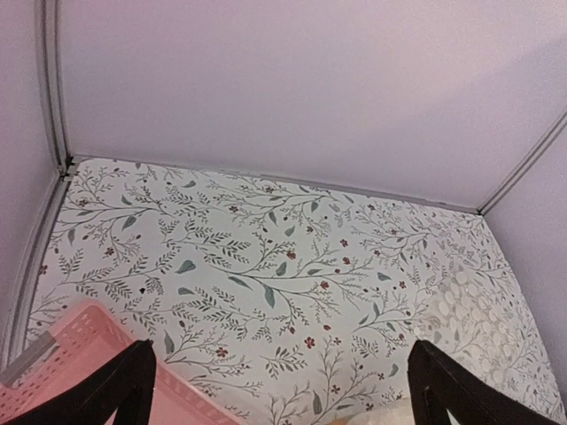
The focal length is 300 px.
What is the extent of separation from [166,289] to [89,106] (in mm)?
336

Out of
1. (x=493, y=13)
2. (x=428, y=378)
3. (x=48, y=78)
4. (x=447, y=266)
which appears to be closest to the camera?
(x=428, y=378)

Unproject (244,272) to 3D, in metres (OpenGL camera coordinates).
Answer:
(-0.054, -0.096, -0.450)

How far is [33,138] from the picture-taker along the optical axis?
367mm

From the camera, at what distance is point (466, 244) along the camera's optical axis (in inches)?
27.60

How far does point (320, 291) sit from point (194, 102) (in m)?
0.374

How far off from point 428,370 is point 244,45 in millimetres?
461

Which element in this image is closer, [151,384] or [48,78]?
[151,384]

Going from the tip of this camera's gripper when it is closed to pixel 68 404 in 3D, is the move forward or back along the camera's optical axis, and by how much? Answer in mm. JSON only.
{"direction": "back", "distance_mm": 43}

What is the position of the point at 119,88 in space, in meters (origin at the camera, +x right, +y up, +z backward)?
(-0.264, 0.198, -0.420)

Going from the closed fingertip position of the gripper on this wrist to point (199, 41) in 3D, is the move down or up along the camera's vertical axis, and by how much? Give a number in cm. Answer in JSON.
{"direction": "up", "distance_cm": 30.3}

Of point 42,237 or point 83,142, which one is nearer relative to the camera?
point 42,237

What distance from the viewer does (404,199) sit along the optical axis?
73.3 centimetres

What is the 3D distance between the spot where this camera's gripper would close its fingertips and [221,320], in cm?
32.2

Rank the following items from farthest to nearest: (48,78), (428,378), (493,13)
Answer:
(493,13), (48,78), (428,378)

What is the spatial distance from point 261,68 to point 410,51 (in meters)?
0.265

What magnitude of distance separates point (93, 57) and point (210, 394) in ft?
1.671

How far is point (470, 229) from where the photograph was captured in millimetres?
762

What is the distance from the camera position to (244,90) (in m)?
0.473

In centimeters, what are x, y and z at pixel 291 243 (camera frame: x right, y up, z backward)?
(2.0, -5.9, -51.8)

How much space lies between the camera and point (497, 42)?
1.427 ft

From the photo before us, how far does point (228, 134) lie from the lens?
535 mm

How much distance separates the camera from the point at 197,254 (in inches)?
17.41

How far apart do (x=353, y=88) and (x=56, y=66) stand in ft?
1.660

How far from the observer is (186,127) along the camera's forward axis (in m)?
0.507

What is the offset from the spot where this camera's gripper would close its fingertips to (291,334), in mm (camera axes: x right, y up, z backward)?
(16, -127, -314)

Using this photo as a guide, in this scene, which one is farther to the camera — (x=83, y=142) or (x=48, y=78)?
(x=83, y=142)
